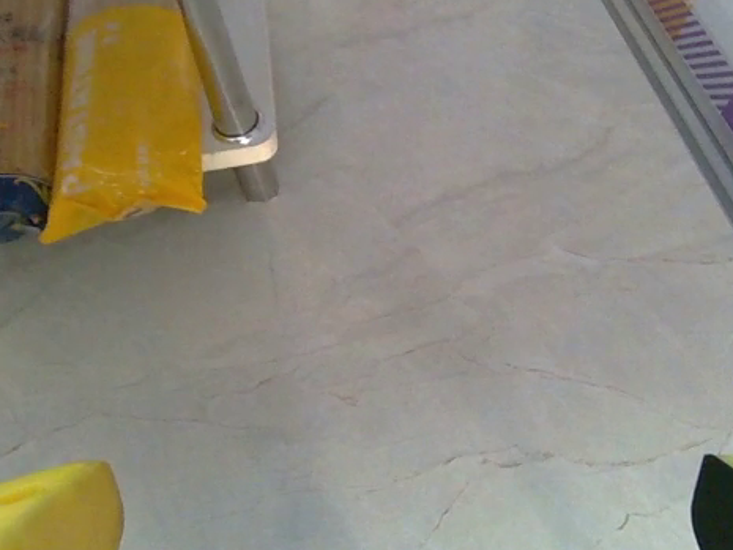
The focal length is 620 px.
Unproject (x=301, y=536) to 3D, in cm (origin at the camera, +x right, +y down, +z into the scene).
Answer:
(-3.2, 13.1, 31.6)

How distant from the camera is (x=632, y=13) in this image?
0.509 metres

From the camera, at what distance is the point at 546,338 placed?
35.7cm

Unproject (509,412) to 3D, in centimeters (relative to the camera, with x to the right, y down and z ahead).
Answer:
(7.9, 7.5, 33.8)

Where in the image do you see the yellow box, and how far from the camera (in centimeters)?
(128, 98), 33.5 centimeters

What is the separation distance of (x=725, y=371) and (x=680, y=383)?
0.091 feet

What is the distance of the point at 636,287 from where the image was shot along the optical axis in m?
0.367

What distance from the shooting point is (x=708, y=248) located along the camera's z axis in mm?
377

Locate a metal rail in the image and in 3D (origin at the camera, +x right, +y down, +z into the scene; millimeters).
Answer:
(719, 145), at (263, -96, 444)

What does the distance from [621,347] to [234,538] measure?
23.4 cm

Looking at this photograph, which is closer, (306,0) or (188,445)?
(188,445)

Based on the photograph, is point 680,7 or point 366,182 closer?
point 366,182

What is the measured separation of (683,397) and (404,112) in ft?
0.867

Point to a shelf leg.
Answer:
(223, 19)

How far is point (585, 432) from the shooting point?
0.329m

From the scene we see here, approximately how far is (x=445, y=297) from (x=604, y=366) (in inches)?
3.91

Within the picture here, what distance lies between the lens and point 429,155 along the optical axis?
42.9 cm

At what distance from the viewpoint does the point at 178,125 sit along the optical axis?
13.38 inches

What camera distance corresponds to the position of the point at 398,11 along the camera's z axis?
504mm

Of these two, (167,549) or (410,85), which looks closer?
(167,549)
